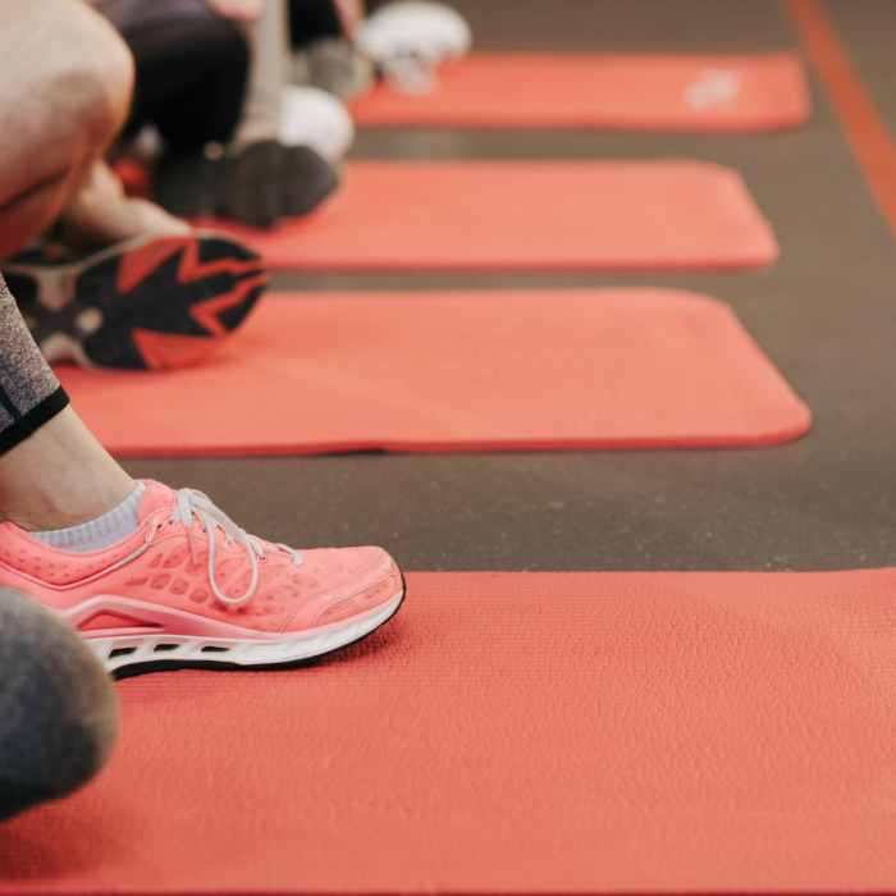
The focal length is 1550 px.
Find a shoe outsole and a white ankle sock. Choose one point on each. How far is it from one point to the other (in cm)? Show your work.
Shoe outsole: pixel (256, 648), depth ≈ 116.3 cm
White ankle sock: pixel (97, 528), depth ≈ 113.4 cm
Difference across the image ≈ 14.5 cm
Depth difference = 116.3 − 113.4 = 2.9 cm
Total distance = √(difference across the image² + depth difference²) = √(14.5² + 2.9²) = 14.8 cm
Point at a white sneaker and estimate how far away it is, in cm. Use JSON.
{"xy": [315, 122], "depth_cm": 236.0}
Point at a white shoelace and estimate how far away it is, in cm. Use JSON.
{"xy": [232, 533], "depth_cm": 117.9}
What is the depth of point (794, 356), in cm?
173.6
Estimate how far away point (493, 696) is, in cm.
114.9
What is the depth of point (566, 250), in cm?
202.7
